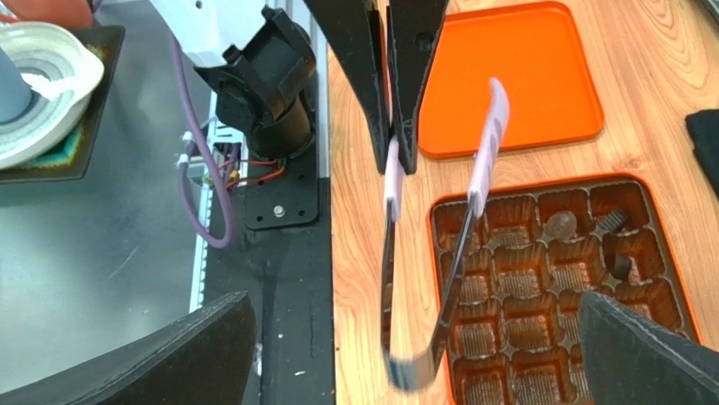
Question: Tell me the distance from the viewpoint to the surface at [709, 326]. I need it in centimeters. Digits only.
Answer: 41.8

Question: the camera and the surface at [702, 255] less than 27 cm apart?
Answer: no

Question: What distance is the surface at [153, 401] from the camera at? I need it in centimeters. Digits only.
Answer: 9.5

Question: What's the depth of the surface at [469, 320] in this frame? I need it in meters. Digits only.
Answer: 0.450

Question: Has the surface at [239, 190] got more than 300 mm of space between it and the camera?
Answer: yes

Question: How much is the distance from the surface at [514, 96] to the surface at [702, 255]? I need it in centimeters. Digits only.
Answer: 23.5

